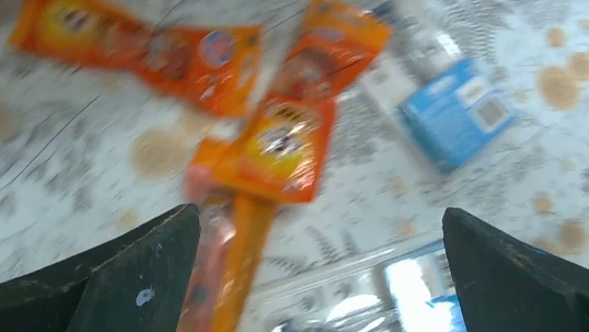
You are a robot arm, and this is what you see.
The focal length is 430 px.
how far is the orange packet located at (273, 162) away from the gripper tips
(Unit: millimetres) 157 millimetres
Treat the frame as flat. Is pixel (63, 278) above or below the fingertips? below
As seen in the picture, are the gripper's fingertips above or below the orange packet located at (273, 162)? below
